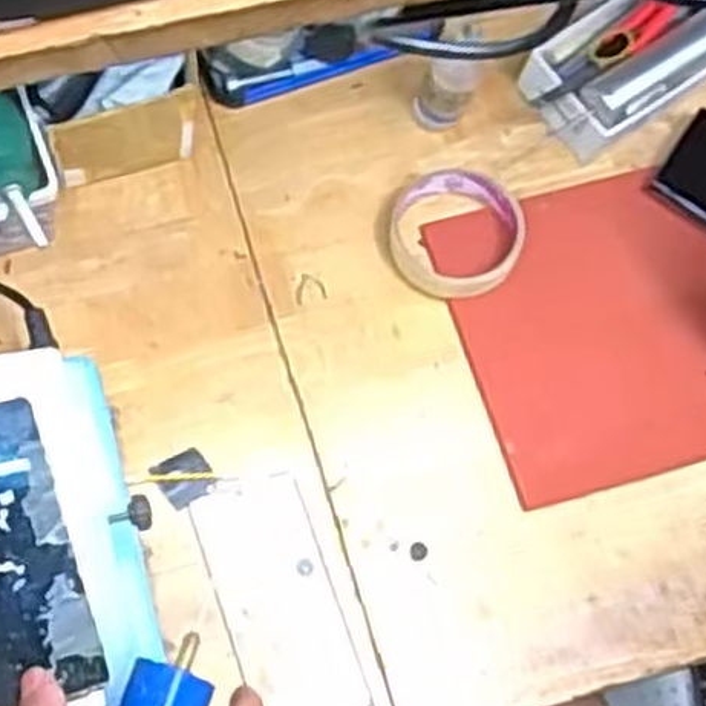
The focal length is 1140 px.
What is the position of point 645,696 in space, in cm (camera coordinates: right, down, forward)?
(24.3, 29.0, 98.8)

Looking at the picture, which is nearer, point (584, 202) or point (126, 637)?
point (126, 637)

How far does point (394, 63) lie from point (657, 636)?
417 mm

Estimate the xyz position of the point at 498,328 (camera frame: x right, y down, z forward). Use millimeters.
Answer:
(92, -15, 760)

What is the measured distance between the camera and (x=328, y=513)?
2.327 ft

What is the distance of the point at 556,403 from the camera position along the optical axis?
75.0 cm

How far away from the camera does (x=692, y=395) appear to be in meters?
0.760

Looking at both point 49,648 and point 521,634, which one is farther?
point 521,634

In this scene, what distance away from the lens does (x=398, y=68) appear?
815 mm

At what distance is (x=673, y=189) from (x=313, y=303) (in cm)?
24.9

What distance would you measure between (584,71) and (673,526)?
0.301 metres

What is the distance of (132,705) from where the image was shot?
501mm

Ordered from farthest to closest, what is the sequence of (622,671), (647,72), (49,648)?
(647,72) → (622,671) → (49,648)

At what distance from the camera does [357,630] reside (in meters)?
0.689

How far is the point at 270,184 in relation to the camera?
2.551ft

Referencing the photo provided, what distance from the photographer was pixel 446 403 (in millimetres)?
745

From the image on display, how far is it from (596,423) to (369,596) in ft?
0.603

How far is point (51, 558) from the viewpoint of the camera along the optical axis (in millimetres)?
541

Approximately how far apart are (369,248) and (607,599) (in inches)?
10.54

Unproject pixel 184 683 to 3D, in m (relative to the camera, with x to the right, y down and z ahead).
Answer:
(-0.077, 0.151, 0.509)

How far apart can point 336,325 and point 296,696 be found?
23.6cm

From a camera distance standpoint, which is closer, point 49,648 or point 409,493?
point 49,648

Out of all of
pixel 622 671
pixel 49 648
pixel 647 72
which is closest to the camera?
pixel 49 648
